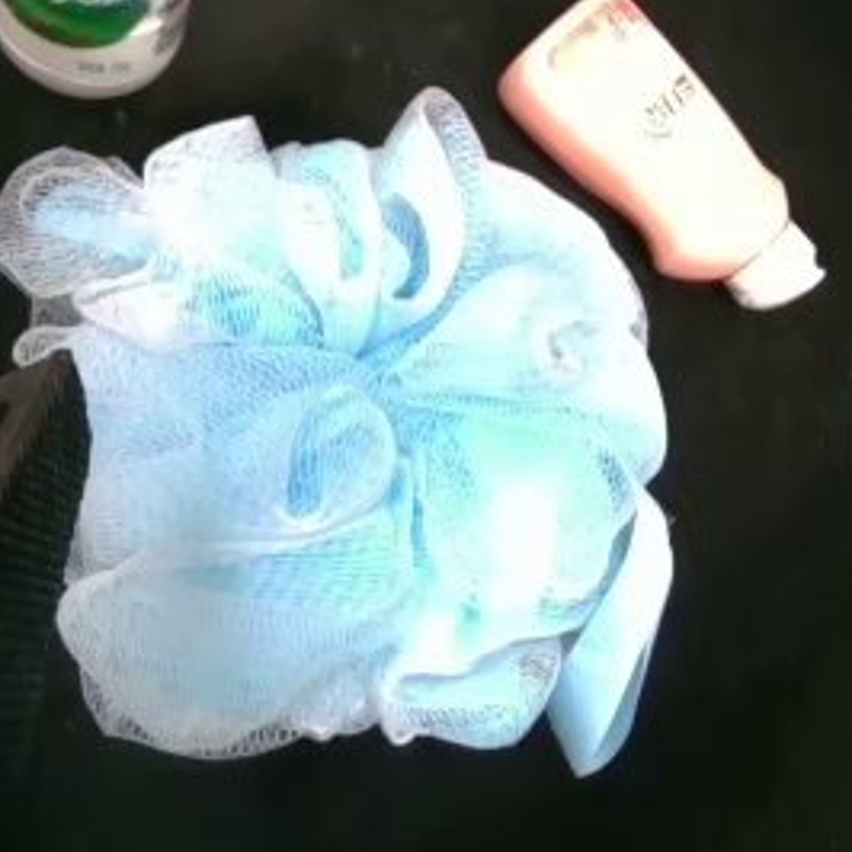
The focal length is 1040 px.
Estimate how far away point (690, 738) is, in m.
0.290
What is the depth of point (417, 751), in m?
0.260
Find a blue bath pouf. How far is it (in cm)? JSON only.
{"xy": [357, 459], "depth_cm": 17.7}
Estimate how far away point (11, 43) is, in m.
0.266
